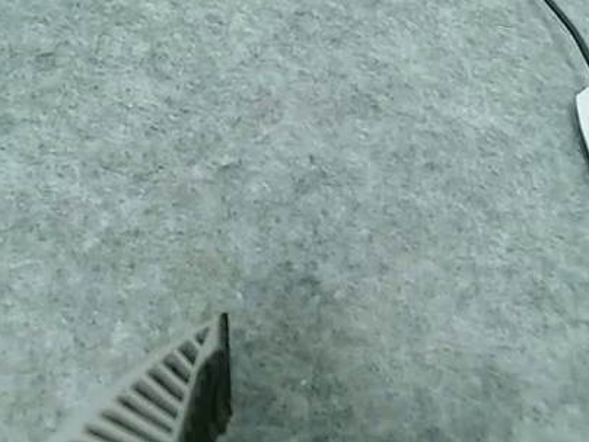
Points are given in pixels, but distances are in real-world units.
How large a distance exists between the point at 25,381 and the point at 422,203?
0.146 metres

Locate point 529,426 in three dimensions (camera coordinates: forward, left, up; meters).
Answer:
(0.206, -0.074, -0.064)

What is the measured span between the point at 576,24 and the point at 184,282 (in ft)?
0.888

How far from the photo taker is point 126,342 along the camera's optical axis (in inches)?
6.92

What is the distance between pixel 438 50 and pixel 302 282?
14.5cm

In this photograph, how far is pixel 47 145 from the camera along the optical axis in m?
0.199

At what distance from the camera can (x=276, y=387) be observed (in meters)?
0.183

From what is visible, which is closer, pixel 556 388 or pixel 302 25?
pixel 556 388

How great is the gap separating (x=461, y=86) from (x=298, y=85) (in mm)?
80

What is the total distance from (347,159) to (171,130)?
2.55 inches

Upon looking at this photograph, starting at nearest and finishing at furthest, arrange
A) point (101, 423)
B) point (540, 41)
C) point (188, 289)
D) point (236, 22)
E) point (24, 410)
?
point (101, 423)
point (24, 410)
point (188, 289)
point (236, 22)
point (540, 41)

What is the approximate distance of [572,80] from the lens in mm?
320

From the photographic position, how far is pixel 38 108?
0.205 meters

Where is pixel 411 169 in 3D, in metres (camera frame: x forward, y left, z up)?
(0.250, -0.045, 0.019)

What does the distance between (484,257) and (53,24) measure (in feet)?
0.563

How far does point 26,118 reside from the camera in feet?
0.662

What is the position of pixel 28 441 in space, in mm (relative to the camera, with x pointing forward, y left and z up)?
(157, 63, -52)

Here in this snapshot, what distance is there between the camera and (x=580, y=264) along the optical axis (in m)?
0.255

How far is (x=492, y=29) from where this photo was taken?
0.319 meters

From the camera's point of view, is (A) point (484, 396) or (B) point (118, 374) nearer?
(B) point (118, 374)

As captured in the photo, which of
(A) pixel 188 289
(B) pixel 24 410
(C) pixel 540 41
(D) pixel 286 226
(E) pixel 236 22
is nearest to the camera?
(B) pixel 24 410

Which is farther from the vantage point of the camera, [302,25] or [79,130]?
[302,25]

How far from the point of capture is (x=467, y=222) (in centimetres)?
24.5
